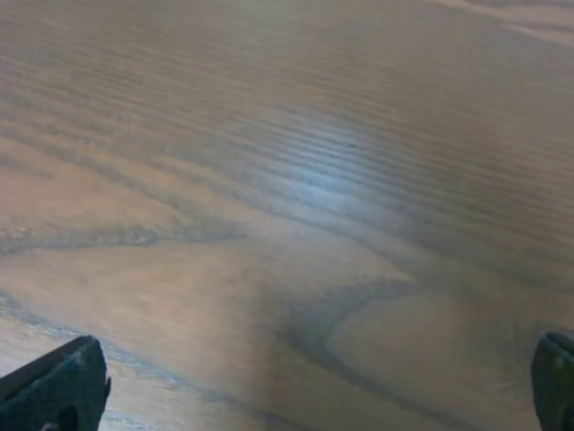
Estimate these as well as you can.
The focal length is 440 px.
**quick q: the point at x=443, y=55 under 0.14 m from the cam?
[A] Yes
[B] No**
B

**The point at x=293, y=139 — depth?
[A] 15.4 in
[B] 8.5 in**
B

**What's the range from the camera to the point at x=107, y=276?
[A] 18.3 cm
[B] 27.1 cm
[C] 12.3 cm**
A

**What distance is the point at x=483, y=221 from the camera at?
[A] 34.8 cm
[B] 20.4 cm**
B

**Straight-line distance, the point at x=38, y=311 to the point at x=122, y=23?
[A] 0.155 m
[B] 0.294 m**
A

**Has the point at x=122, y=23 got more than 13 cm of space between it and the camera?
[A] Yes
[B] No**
A

